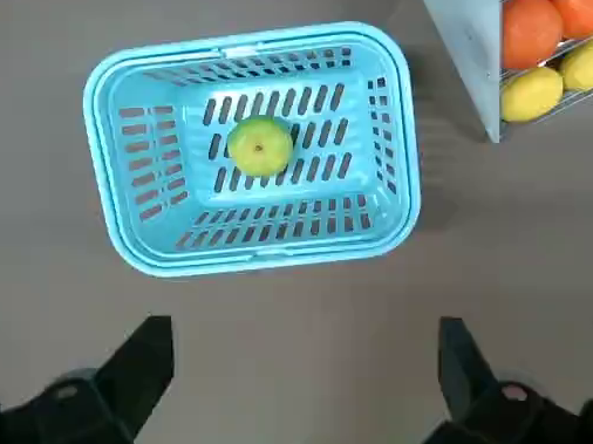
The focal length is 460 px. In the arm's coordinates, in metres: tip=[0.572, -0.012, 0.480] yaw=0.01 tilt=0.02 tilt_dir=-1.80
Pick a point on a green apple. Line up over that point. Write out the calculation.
Green apple: pixel (261, 147)
Going straight down, the gripper lands at: (333, 164)
Gap right in the picture ≈ -0.087 m
Gap up in the picture ≈ 0.030 m
Picture right, in the arm's axes = (cos(yaw), sin(yaw)) = (cos(0.01), sin(0.01)) = (1.000, 0.010)
Picture up, in the arm's axes = (-sin(yaw), cos(yaw)) = (-0.010, 1.000)
Move = gap right × picture right + gap up × picture up = -0.087 × (1.000, 0.010) + 0.030 × (-0.010, 1.000) = (-0.087, 0.029) m
New position = tip + move = (0.572, -0.012) + (-0.087, 0.029) = (0.485, 0.017) m
Length of the move = √((-0.087)² + 0.029²) = 0.092 m
Already lined up (within 0.02 m)? 0.092 ≥ 0.02, so no
